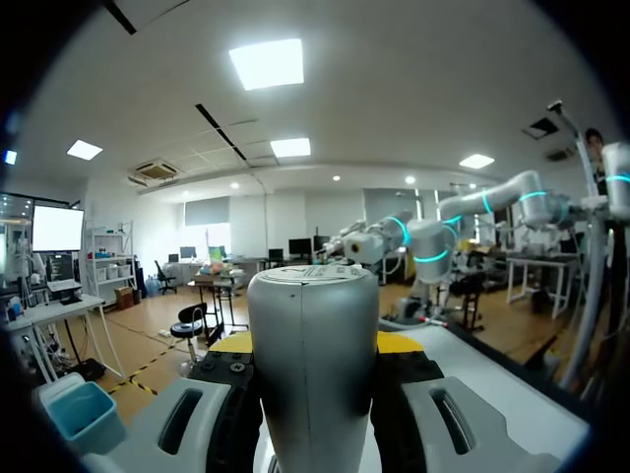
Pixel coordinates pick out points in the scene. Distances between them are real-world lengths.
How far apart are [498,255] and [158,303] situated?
6.997 metres

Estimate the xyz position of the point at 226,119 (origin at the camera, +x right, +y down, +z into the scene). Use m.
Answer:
(-1.141, -1.522, 2.045)

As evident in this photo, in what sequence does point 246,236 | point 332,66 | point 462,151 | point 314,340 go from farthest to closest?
1. point 246,236
2. point 462,151
3. point 332,66
4. point 314,340

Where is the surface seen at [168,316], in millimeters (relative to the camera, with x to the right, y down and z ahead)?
(-2444, 1180, 2573)

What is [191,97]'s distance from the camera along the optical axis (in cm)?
142.3

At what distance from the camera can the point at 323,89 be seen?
5.641 feet

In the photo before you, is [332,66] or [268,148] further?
[268,148]

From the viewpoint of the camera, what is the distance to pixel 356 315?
0.226ft

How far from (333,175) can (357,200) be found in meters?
0.951

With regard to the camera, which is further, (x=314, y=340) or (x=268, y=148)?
(x=268, y=148)

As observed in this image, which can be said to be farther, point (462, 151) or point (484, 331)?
point (462, 151)

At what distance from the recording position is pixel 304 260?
15.100 ft

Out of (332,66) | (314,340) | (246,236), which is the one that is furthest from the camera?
(246,236)

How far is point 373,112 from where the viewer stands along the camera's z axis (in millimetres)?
2164

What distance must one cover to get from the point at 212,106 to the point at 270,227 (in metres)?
3.276

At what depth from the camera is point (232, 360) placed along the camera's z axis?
0.236 ft

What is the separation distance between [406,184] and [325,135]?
9.652ft

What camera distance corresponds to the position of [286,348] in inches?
2.60

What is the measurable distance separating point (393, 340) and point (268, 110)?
2590 mm

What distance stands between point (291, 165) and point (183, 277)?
12.534 ft

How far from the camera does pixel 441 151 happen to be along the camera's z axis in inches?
120.60

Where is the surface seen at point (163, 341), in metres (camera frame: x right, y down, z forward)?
(-1.870, 1.170, 1.773)

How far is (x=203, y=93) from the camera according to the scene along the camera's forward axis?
1.433 m
